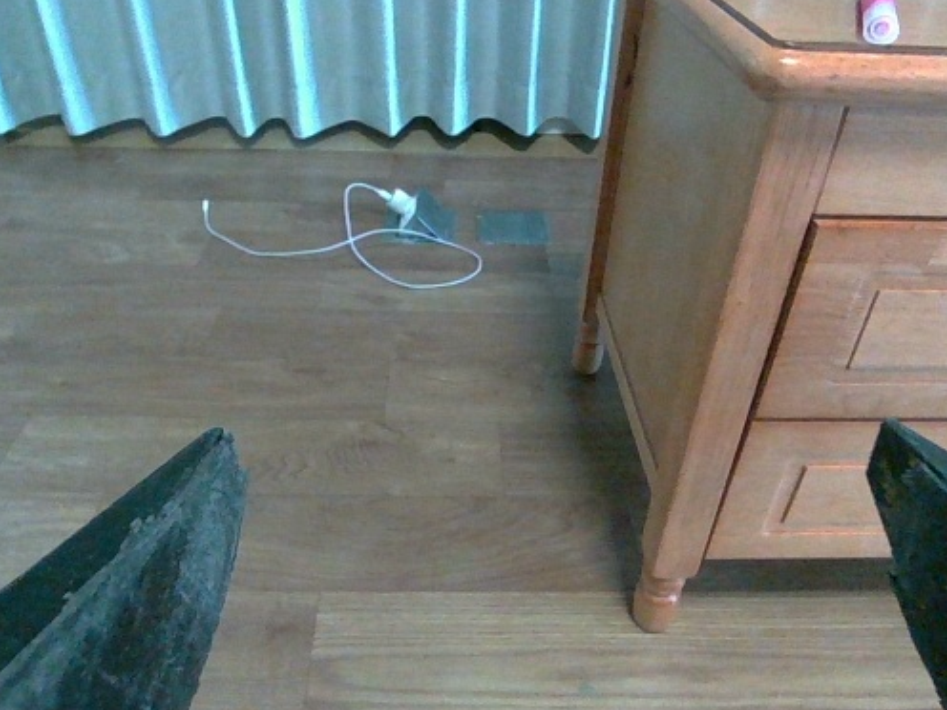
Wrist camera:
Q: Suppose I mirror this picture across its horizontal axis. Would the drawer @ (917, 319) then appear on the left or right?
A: right
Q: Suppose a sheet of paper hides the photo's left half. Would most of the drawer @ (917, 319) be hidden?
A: no
